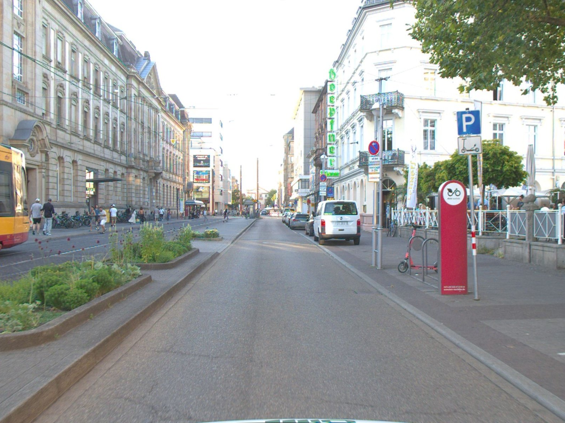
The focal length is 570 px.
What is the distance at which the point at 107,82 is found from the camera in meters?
60.6

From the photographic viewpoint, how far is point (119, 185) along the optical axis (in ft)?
212

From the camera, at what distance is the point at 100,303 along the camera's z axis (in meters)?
7.40

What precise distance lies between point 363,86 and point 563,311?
3756 centimetres

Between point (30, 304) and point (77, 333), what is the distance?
0.61 m

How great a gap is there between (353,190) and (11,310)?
4282 centimetres

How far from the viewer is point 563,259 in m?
14.3

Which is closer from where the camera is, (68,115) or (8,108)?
(8,108)

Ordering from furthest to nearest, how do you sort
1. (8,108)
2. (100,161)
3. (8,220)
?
(100,161), (8,108), (8,220)

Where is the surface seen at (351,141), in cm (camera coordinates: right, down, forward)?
(605, -586, 4993)

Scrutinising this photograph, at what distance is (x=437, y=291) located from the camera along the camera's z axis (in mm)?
10837

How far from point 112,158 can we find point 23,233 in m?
43.7

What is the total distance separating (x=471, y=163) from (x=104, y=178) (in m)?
40.1

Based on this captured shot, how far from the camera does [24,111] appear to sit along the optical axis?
37.8 metres

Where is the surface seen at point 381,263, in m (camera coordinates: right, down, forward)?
(2.70, 1.35, 15.58)

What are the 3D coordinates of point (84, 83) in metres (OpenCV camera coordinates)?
(-18.16, -11.18, 52.14)

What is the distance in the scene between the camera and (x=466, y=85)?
1093cm

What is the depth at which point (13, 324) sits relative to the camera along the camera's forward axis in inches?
233

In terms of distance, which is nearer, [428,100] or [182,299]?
[182,299]

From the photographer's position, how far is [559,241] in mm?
17321

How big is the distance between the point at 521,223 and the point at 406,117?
24.4 metres

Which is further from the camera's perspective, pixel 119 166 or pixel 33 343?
pixel 119 166

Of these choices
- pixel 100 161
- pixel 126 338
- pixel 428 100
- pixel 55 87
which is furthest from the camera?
pixel 100 161
